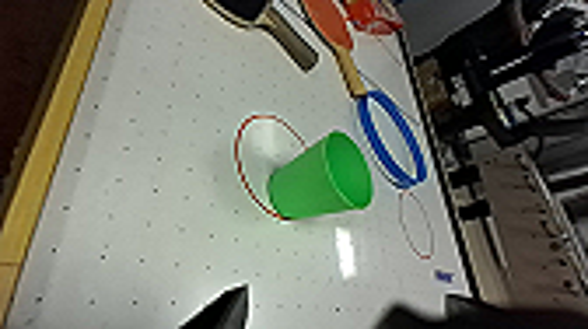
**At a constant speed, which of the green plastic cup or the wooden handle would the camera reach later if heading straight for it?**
the wooden handle

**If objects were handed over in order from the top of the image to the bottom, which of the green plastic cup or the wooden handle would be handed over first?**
the wooden handle

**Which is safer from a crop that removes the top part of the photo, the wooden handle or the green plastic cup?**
the green plastic cup

